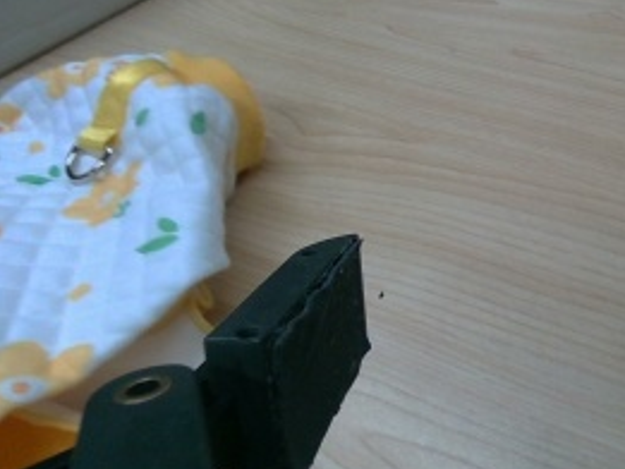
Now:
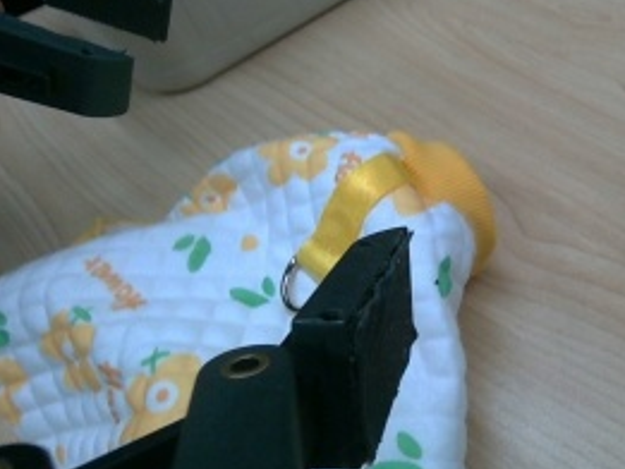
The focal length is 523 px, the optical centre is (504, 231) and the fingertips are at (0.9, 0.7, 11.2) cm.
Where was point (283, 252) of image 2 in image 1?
[67, 144]
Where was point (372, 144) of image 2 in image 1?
[142, 56]
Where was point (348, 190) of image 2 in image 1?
[116, 84]
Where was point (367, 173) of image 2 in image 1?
[132, 69]
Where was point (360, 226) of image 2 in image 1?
[128, 105]
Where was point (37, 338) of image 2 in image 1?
out of view
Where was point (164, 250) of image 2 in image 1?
out of view
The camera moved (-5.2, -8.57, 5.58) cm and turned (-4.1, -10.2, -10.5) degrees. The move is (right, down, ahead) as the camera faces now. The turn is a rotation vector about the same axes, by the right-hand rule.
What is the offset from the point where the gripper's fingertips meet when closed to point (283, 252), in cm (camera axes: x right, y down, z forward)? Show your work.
Same point in image 1: (67, 144)
Lens distortion: small
Corrected for the turn = (67, 144) rotated by (4.1, 10.2, 10.5) degrees = (222, 54)
Disparity in y = 54 - 252 = -198 px
Pixels from centre = 54 - 231 = -177 px
Depth = (focal length * move down - pixels from centre * move ahead) / disparity = (523 * (-8.57) - (-177) * 5.58) / (-198) = (-4482.11 - (-987.66)) / (-198) = -3494.45 / (-198) = 17.6 cm
Right of the camera = (x - centre x) * depth / focal length = (283 - 504) * 17.6 / 523 = -7.4 cm
Down from the camera = (y - centre y) * depth / focal length = (252 - 231) * 17.6 / 523 = 0.7 cm
Offset = (right, down, depth) - fingertips = (-7.4, 0.7, 17.6) - (0.9, 0.7, 11.2) = (-8.3, 0.0, 6.4) cm
Is that point where the fingertips would close? no
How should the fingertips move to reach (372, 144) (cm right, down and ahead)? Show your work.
Same point in image 1: (142, 56)
Lens distortion: small
Corrected for the turn = (142, 56) rotated by (4.1, 10.2, 10.5) degrees = (294, -19)
Disparity in y = -19 - 144 = -163 px
Pixels from centre = -19 - 231 = -250 px
Depth = (focal length * move down - pixels from centre * move ahead) / disparity = (523 * (-8.57) - (-250) * 5.58) / (-163) = (-4482.11 - (-1395)) / (-163) = -3087.11 / (-163) = 18.9 cm
Right of the camera = (x - centre x) * depth / focal length = (372 - 504) * 18.9 / 523 = -4.8 cm
Down from the camera = (y - centre y) * depth / focal length = (144 - 231) * 18.9 / 523 = -3.1 cm
Offset = (right, down, depth) - fingertips = (-4.8, -3.1, 18.9) - (0.9, 0.7, 11.2) = (-5.7, -3.8, 7.7) cm
Is that point where the fingertips would close? no
